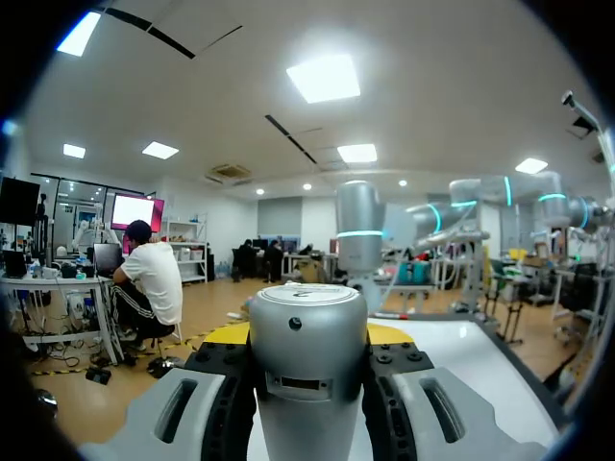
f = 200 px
Input: Need the camera-distance difference: the surface at x=223, y=267 minus the surface at x=357, y=133.
Output: Taking the surface at x=357, y=133 as the reference, the surface at x=223, y=267 is farther away by 249cm.
Input: what depth is the surface at x=283, y=240 at
Output: The depth of the surface at x=283, y=240 is 561cm.
Input: Which is nearer to the camera, would you say: the surface at x=165, y=104 or the surface at x=247, y=315?
Output: Looking at the surface at x=165, y=104 and the surface at x=247, y=315, what sits nearer the lens is the surface at x=165, y=104.
Input: Please estimate how far the surface at x=223, y=267 lies from the surface at x=165, y=104.
Output: The vector from the surface at x=223, y=267 to the surface at x=165, y=104 has a length of 435cm.
Input: Depth to the surface at x=254, y=135, please.
Output: The surface at x=254, y=135 has a depth from the camera of 268cm.
